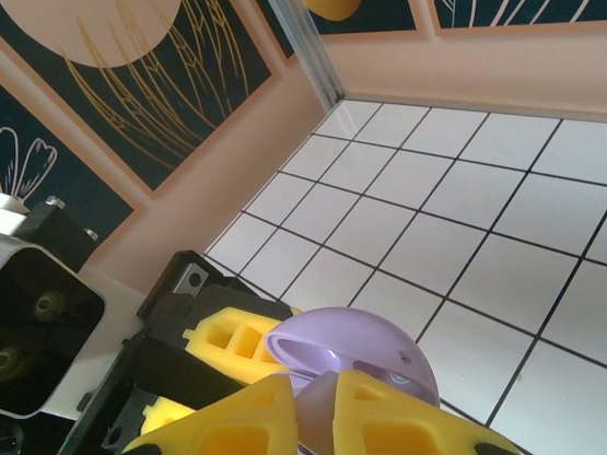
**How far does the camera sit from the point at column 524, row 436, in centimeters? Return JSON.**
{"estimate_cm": 36.0}

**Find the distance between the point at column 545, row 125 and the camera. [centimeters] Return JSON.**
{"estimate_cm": 57.1}

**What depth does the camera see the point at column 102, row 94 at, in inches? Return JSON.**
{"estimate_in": 24.9}

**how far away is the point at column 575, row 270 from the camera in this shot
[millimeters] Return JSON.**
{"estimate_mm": 431}

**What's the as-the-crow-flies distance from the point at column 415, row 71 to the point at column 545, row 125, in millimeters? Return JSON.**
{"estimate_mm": 239}

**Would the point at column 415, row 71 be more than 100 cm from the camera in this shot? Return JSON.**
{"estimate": false}

